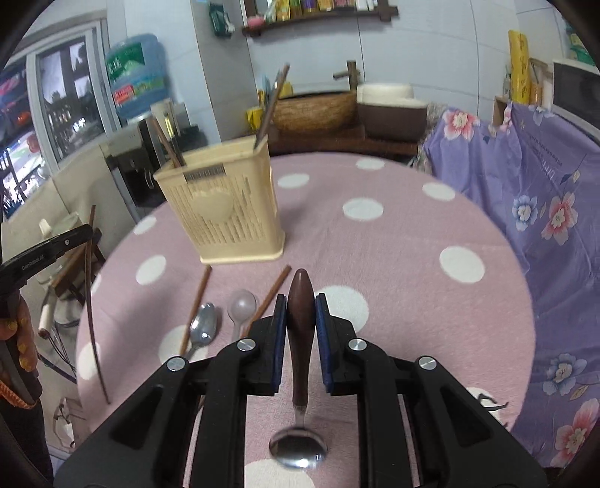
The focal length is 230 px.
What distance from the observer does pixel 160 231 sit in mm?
435

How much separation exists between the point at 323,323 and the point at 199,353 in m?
0.200

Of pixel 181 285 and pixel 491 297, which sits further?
pixel 181 285

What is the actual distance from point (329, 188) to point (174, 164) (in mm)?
292

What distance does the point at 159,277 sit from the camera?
0.324m

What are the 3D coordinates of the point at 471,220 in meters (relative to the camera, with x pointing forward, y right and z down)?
(0.316, 0.295, -0.037)

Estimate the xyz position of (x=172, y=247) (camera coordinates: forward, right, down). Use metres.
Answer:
(0.381, -0.237, 0.010)

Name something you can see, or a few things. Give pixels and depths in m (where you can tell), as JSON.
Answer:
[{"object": "steel spoon", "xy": [203, 326], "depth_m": 0.231}, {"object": "purple floral cloth", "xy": [544, 195]}, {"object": "pale plastic spoon", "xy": [242, 306], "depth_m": 0.253}, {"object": "dark wooden handle", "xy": [301, 300], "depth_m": 0.113}, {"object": "basket", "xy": [225, 217], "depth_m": 0.275}]

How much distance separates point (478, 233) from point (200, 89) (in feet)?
3.491

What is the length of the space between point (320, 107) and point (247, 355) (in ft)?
2.607

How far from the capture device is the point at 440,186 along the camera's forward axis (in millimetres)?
408

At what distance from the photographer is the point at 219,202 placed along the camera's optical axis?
0.842ft

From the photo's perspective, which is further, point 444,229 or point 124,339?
point 444,229

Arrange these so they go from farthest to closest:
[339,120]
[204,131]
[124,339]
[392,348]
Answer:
[204,131], [339,120], [124,339], [392,348]

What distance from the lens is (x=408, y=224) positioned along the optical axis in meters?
0.335

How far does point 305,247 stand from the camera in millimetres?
330

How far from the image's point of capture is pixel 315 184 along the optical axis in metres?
0.474

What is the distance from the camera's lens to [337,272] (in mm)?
287
